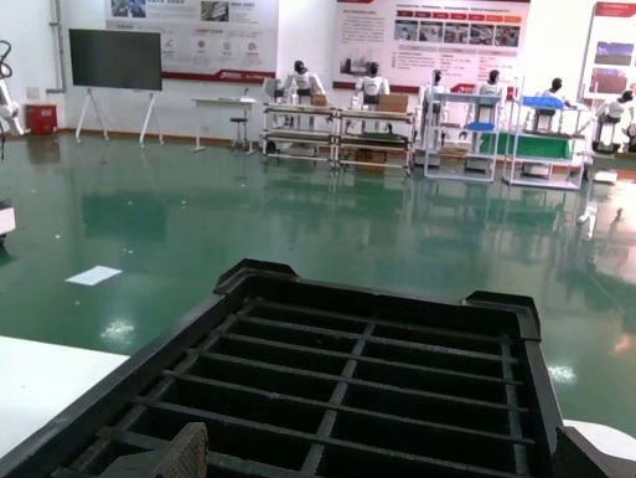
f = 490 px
[INFO] viewer distance to the spot at 196,96: 22.2 ft
[INFO] viewer distance to the spot at 68,157: 19.2 ft
[INFO] viewer distance to the spot at 200,77: 22.0 ft
